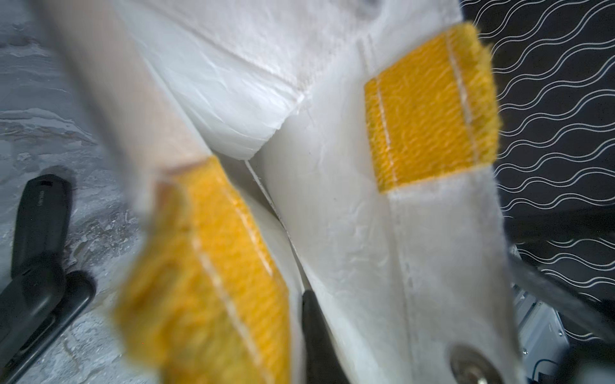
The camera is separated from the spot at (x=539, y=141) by 43.7cm.
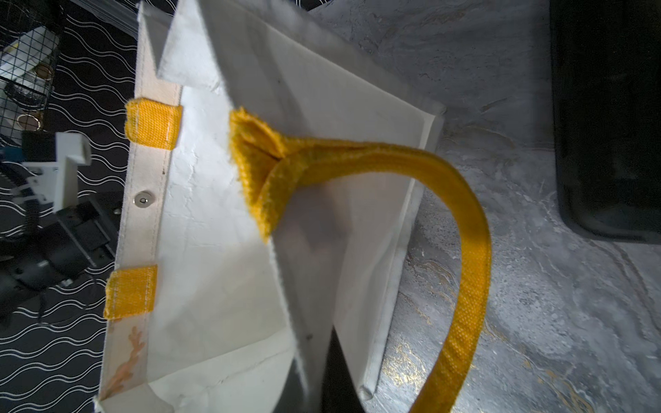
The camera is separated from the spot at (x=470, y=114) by 26.1cm.
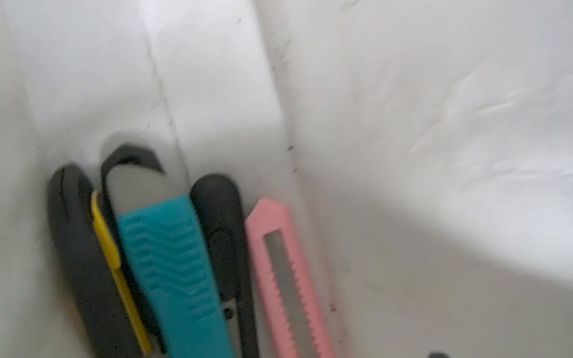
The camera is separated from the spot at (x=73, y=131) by 21.1cm.
